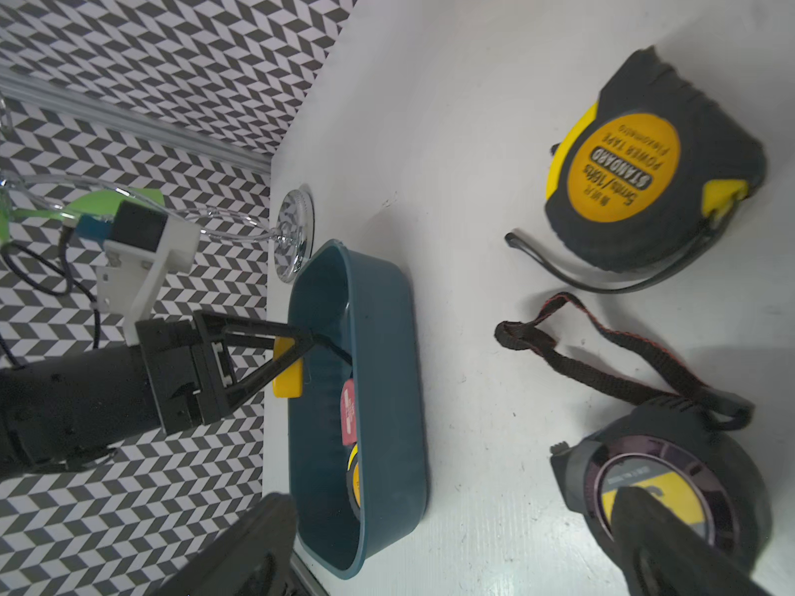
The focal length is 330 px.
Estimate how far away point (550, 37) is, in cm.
19.8
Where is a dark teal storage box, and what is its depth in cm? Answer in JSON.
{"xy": [352, 290], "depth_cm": 24.1}
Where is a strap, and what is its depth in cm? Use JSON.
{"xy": [517, 336], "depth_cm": 17.1}
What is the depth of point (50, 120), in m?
0.542
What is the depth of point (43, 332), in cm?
51.9
